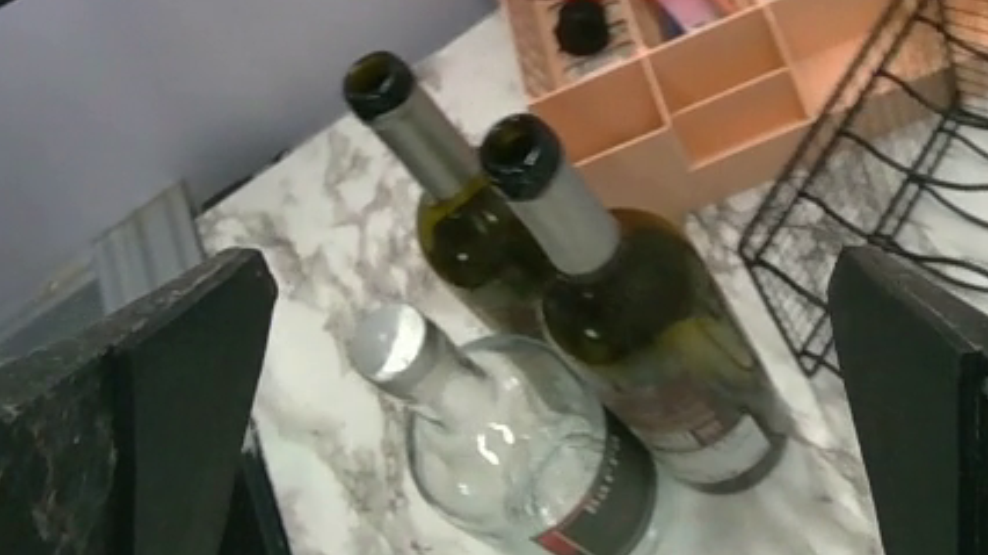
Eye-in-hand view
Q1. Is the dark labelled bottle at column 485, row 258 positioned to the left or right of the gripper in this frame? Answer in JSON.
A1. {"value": "left"}

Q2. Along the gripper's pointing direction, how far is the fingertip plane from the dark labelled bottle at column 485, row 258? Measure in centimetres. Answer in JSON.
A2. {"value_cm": 16.9}

